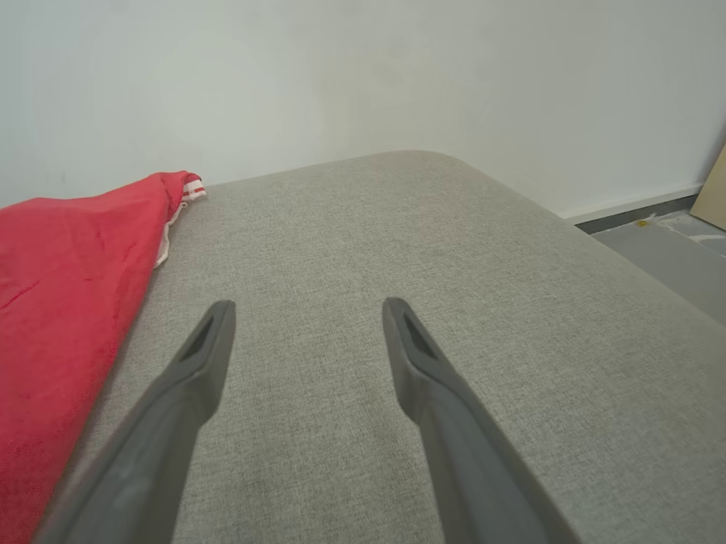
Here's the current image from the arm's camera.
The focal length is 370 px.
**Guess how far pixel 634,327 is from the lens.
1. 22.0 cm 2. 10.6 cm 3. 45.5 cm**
1. 22.0 cm

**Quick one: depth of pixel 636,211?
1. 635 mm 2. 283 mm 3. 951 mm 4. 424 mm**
3. 951 mm

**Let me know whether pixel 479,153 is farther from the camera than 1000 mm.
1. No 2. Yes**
1. No

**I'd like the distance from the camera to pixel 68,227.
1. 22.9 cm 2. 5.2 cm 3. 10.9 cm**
1. 22.9 cm

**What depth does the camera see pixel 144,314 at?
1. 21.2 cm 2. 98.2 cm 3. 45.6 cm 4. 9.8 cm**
1. 21.2 cm

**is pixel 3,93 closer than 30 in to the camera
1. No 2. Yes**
2. Yes

